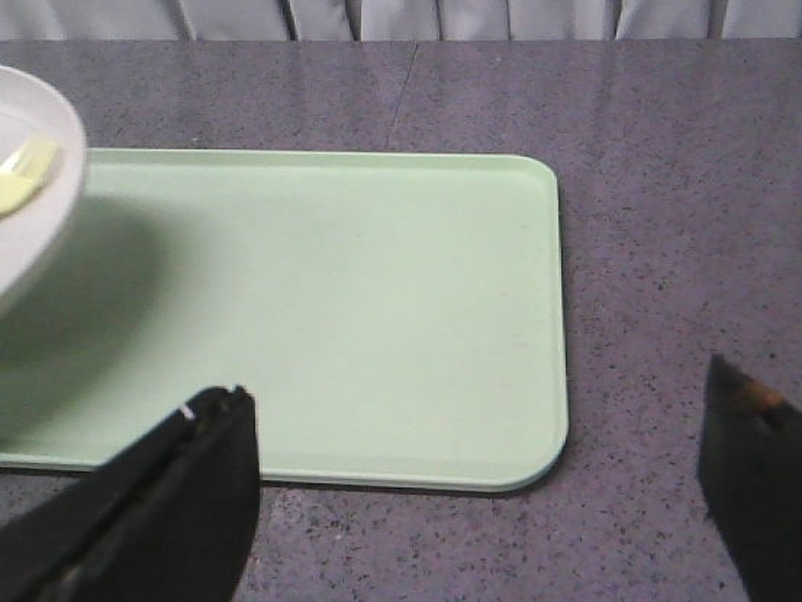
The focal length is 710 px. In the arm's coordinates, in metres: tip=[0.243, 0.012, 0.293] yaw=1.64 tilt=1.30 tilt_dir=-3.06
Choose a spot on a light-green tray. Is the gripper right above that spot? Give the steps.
Light-green tray: at (374, 293)
Going straight down, the gripper lands: below the image
Offset right in the image ≈ -0.065 m
Offset up in the image ≈ 0.238 m
Image right, in the arm's axes = (cos(yaw), sin(yaw)) = (cos(1.64), sin(1.64)) = (-0.069, 0.998)
Image up, in the arm's axes = (-sin(yaw), cos(yaw)) = (-0.998, -0.069)
Move = offset right × image right + offset up × image up = -0.065 × (-0.069, 0.998) + 0.238 × (-0.998, -0.069) = (-0.233, -0.081) m
Target = tip + move = (0.243, 0.012) + (-0.233, -0.081) = (0.010, -0.069) m
Length of the move = √((-0.233)² + (-0.081)²) = 0.247 m
Lined up (within 0.02 m)? 0.247 ≥ 0.02, so no
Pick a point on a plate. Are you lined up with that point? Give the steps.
Plate: at (34, 108)
Going straight down, the gripper lands: below the image
Offset right in the image ≈ -0.255 m
Offset up in the image ≈ 0.305 m
Image right, in the arm's axes = (cos(yaw), sin(yaw)) = (cos(1.64), sin(1.64)) = (-0.069, 0.998)
Image up, in the arm's axes = (-sin(yaw), cos(yaw)) = (-0.998, -0.069)
Move = offset right × image right + offset up × image up = -0.255 × (-0.069, 0.998) + 0.305 × (-0.998, -0.069) = (-0.287, -0.276) m
Target = tip + move = (0.243, 0.012) + (-0.287, -0.276) = (-0.044, -0.264) m
Length of the move = √((-0.287)² + (-0.276)²) = 0.398 m
Lined up (within 0.02 m)? 0.398 ≥ 0.02, so no
